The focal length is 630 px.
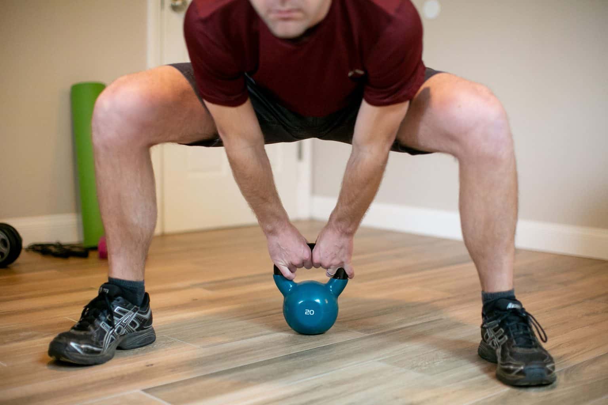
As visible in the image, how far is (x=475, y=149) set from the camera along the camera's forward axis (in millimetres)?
1225

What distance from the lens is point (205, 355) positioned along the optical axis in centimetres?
131

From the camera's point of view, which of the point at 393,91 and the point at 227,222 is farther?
the point at 227,222

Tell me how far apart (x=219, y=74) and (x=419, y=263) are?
1.50 meters

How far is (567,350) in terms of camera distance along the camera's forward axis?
1.37 m

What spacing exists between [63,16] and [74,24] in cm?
5

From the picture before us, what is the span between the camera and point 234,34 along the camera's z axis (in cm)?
109

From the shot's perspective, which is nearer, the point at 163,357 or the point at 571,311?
the point at 163,357

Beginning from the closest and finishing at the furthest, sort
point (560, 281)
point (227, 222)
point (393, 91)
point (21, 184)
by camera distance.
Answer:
point (393, 91), point (560, 281), point (21, 184), point (227, 222)

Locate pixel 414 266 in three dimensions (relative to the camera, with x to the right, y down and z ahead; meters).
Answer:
(0.41, 0.24, 2.35)

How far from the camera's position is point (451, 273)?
2.23 meters

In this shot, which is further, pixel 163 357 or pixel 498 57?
pixel 498 57

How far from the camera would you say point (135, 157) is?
1.32 metres

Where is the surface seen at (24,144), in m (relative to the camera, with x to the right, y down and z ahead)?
(-1.16, -0.24, 2.62)

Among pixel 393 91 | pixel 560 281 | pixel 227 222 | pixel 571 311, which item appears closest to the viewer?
pixel 393 91

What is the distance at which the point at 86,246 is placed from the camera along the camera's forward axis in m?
2.64

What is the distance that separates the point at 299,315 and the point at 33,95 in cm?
180

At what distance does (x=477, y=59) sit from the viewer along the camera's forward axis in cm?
291

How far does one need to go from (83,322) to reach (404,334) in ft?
2.34

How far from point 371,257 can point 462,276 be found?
43 cm

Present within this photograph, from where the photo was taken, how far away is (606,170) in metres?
2.55

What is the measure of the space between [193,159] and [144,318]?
188 cm

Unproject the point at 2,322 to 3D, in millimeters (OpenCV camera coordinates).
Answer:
(-734, 292, 1533)
